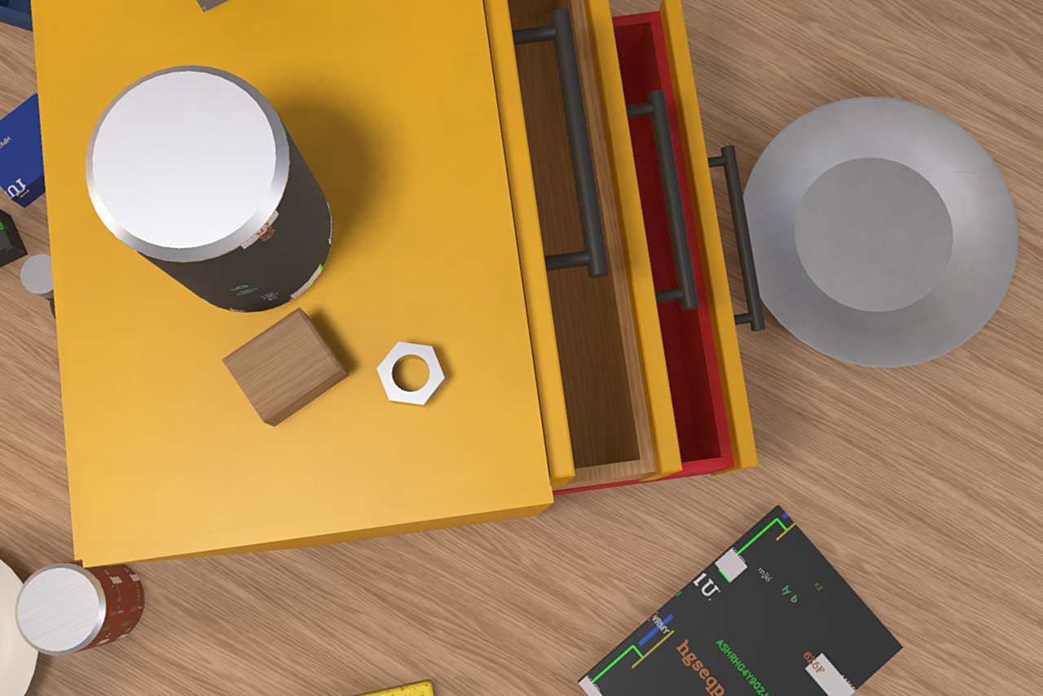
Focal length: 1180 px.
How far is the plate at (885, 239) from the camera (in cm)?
111.9
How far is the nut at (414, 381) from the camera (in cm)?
51.3
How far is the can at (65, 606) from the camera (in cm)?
103.7
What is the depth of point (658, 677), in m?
1.048
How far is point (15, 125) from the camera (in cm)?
110.0
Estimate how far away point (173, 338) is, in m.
0.526
